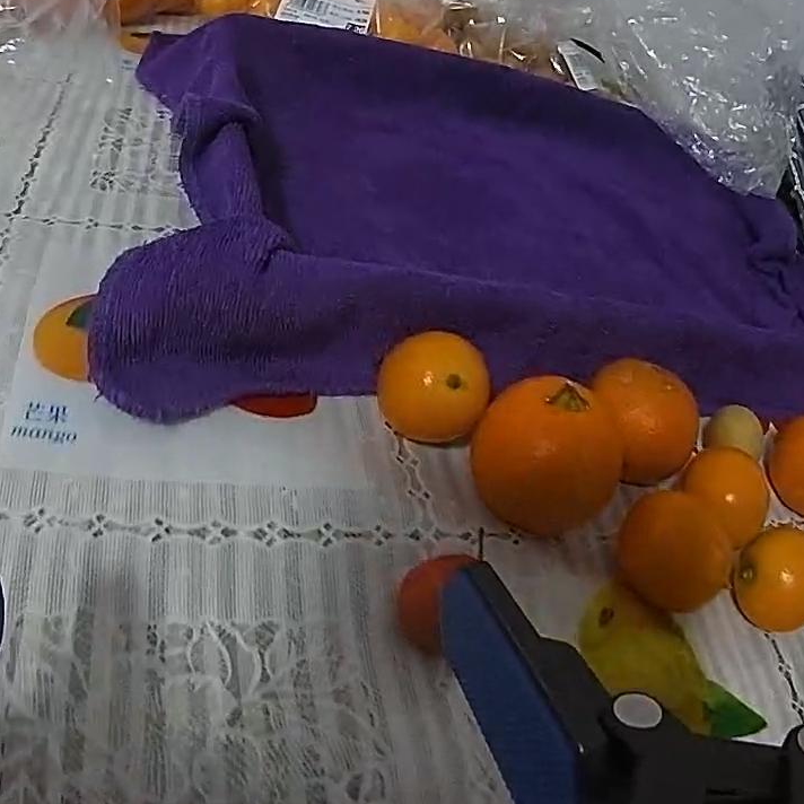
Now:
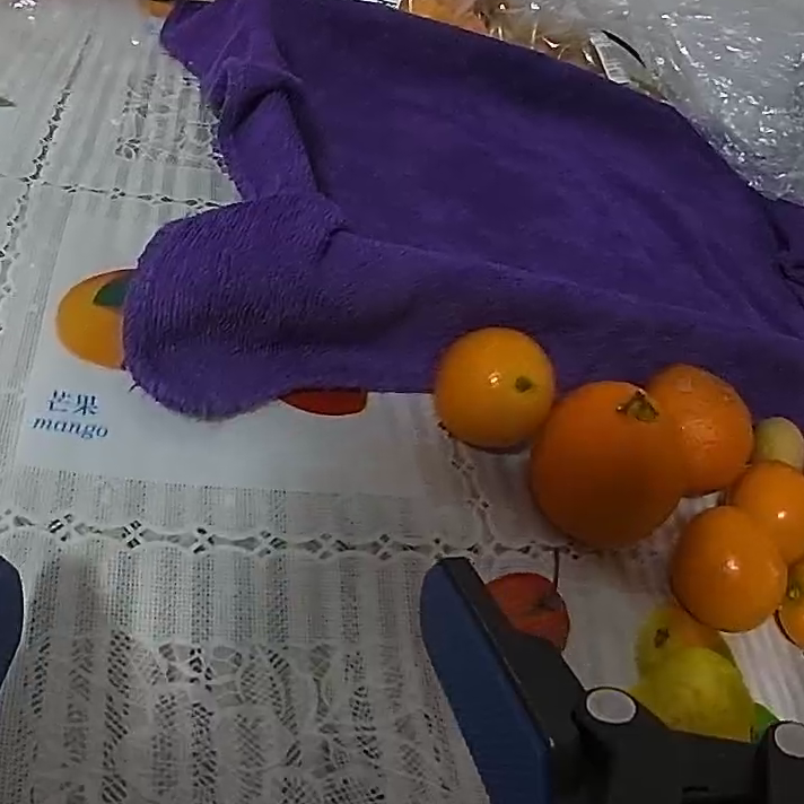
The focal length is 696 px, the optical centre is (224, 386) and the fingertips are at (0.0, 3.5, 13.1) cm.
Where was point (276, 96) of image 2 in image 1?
[231, 127]
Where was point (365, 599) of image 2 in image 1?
[308, 580]
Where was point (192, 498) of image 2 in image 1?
[151, 493]
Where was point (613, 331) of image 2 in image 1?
[551, 328]
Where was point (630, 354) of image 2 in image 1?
[571, 349]
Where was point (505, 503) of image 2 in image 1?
[448, 493]
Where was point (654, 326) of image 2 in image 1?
[592, 322]
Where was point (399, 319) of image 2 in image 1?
[341, 327]
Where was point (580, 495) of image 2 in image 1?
[520, 484]
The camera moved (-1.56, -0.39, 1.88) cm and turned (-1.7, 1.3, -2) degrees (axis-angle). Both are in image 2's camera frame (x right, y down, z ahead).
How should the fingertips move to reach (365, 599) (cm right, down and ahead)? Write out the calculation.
In image 1: (308, 580)
Lens distortion: small
With the camera's turn undone = (308, 580) rotated by (1.7, -1.3, 2) degrees = (285, 560)
Disparity in x = 285 - 365 = -80 px
Pixels from centre = 285 - 224 = 61 px
Depth = (focal length × move right - pixels from centre × move ahead) / disparity = (696 × (-1.56) - 61 × 1.88) / (-80) = (-1085.76 - 114.68) / (-80) = -1200.44 / (-80) = 15.0 cm
Right of the camera ≈ 3.2 cm
Down from the camera ≈ 4.8 cm
From the fingertips = (right, down, depth) - fingertips = (3.2, 4.8, 15.0) - (0.0, 3.5, 13.1) = (3.2, 1.3, 1.9) cm
Between the fingers? maybe
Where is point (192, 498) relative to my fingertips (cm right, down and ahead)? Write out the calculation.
In image 1: (151, 493)
Lens distortion: small
With the camera's turn undone = (151, 493) rotated by (1.7, -1.3, 2) degrees = (132, 469)
Disparity in x = 132 - 192 = -60 px
Pixels from centre = 132 - 224 = -92 px
Depth = (focal length × move right - pixels from centre × move ahead) / disparity = (696 × (-1.56) - (-92) × 1.88) / (-60) = (-1085.76 - (-172.96)) / (-60) = -912.8 / (-60) = 15.2 cm
Right of the camera = (x - centre x) × depth / focal length = (192 - 224) × 15.2 / 696 = -0.7 cm
Down from the camera = (y - centre y) × depth / focal length = (498 - 386) × 15.2 / 696 = 2.4 cm
From the fingertips = (right, down, depth) - fingertips = (-0.7, 2.4, 15.2) - (0.0, 3.5, 13.1) = (-0.7, -1.1, 2.1) cm
Between the fingers? no
